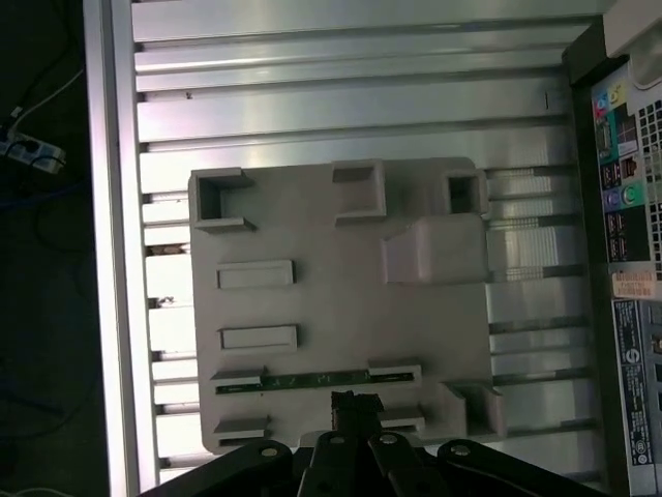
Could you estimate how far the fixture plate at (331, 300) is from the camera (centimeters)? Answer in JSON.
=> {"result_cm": 30.3}
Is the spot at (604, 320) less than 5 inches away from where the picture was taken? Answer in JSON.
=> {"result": false}
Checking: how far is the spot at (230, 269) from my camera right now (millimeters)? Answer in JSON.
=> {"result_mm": 293}
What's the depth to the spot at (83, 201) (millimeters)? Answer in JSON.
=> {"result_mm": 1120}
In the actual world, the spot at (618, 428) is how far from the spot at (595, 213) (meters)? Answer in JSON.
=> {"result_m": 0.158}
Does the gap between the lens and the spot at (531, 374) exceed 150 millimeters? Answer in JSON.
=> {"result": true}
